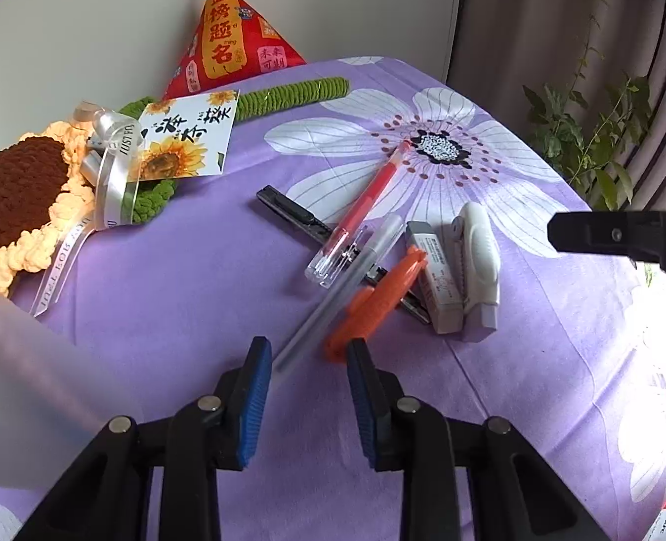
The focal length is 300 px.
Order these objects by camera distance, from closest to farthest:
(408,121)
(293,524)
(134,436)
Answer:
(134,436), (293,524), (408,121)

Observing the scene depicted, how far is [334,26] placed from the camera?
449 mm

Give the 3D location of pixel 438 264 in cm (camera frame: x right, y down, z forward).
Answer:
(5.5, -0.3, 15.0)

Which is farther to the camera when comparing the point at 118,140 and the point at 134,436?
the point at 118,140

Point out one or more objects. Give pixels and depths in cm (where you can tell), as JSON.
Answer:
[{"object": "eraser", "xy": [436, 276], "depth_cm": 14.5}, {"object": "red pyramid pouch", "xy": [228, 52], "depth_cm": 30.0}, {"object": "red pen", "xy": [364, 205], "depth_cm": 17.0}, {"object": "white correction tape", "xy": [478, 264], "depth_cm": 13.8}, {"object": "black clip", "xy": [292, 210], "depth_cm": 16.9}, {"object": "frosted cup", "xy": [23, 393]}]

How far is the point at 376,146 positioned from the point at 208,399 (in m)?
0.21

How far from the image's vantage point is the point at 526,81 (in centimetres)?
50.0

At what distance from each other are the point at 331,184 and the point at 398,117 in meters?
0.11

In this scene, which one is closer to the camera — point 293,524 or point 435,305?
point 293,524

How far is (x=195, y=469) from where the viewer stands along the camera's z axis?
0.05 meters

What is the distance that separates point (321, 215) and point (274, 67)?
273 mm

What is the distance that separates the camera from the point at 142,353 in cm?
13.2

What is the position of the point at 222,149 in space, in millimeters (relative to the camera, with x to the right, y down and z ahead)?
(-74, -82, 184)

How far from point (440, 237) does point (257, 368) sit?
0.13 m

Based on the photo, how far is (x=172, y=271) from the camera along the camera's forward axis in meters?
0.16

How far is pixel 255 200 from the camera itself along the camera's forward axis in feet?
0.61

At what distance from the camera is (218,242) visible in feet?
0.56

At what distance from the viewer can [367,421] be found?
7.9 cm
